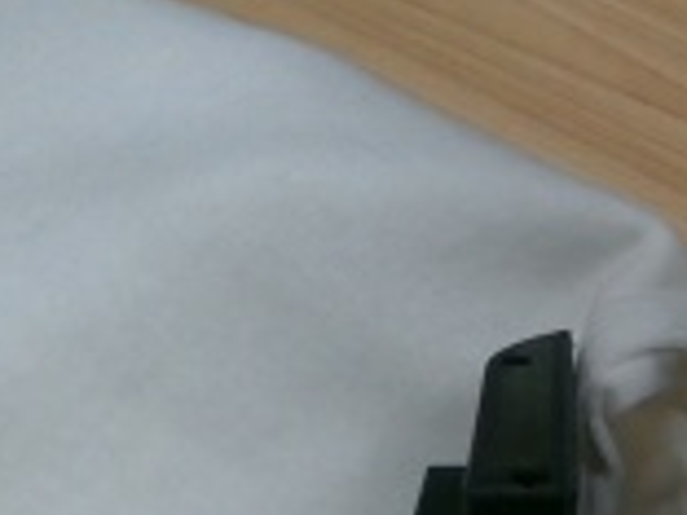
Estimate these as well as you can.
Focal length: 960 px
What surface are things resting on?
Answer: A light brown wood-grain surface
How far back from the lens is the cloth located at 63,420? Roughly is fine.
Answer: 0.12 m
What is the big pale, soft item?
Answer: Cloth
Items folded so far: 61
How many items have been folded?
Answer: So far, 61 items have been folded.
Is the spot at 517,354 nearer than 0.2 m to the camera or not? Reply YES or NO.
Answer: YES
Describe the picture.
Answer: A pale cloth lies on a wood-grain surface, with a black gripper finger near its folded edge at the lower right.
